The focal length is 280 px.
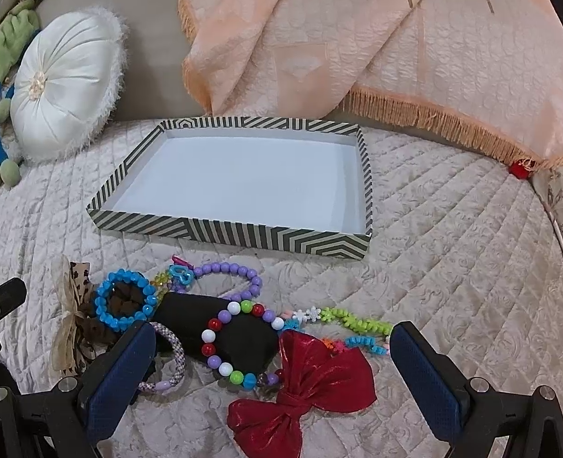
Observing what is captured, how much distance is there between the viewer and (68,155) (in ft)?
1.50

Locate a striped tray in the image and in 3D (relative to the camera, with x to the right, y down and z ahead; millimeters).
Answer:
[228,234], at (-51, 5, 270)

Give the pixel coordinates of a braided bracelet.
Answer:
(169, 358)

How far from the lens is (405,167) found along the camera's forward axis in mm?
377

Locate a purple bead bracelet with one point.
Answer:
(228, 274)

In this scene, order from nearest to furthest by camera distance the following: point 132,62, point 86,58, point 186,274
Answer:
1. point 186,274
2. point 86,58
3. point 132,62

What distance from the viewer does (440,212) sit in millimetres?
315

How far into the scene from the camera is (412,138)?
445 millimetres

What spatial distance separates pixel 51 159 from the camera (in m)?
0.45

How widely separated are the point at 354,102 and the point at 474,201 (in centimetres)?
24.9

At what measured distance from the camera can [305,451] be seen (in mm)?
149

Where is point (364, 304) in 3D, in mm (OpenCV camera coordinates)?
(74, 66, 236)

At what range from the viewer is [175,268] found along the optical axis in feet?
0.80

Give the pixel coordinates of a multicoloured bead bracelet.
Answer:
(240,344)

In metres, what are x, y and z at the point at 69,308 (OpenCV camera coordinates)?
(-0.193, 0.070, 0.197)

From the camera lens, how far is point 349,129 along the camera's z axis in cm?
39.6

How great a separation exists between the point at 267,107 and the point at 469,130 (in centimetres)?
37.1

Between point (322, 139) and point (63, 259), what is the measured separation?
0.40 metres

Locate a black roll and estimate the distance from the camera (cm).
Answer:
[192, 313], 19.5 cm

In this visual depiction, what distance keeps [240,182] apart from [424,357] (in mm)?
309

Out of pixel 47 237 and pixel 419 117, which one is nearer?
pixel 47 237

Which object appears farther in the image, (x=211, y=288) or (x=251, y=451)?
(x=211, y=288)

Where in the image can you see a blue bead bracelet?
[124, 299]
